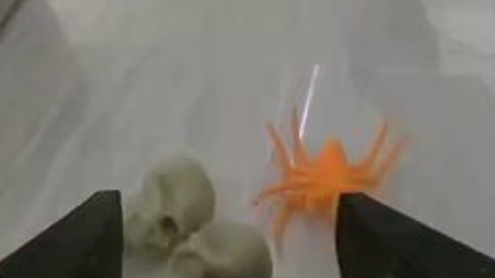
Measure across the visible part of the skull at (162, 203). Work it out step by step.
Physical size: about 1.4 cm
Opposite edges: (145, 181), (188, 236)
Apparent size = sqrt((188 - 145)^2 + (236 - 181)^2) = 70 px
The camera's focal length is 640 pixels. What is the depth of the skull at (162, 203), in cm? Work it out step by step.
Depth = focal length * physical size / apparent size = 640 * 1.4 / 70 = 12.8 cm
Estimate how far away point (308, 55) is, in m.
0.158
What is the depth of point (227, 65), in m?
0.160
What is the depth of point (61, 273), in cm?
7.4
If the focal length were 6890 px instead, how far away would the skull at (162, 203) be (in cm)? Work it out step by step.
Depth = focal length * physical size / apparent size = 6890 * 1.4 / 70 = 137.8 cm
